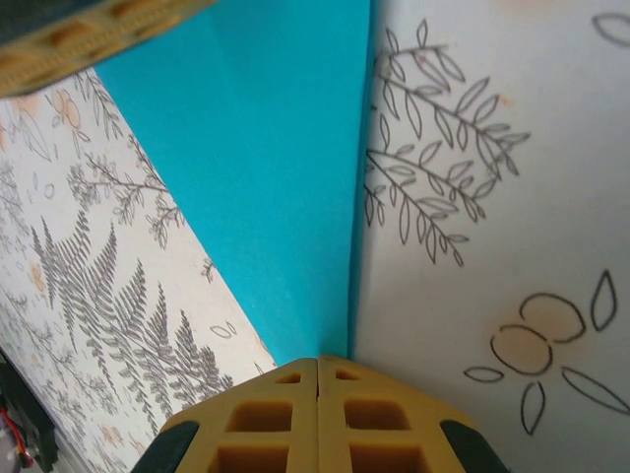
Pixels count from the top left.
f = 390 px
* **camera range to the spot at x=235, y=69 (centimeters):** 8
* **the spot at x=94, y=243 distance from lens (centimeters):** 15
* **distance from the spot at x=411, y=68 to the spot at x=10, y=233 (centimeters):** 25
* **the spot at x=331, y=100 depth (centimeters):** 7
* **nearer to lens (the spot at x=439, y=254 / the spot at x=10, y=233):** spot at x=439, y=254
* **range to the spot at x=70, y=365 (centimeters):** 22
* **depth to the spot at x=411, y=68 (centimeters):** 6
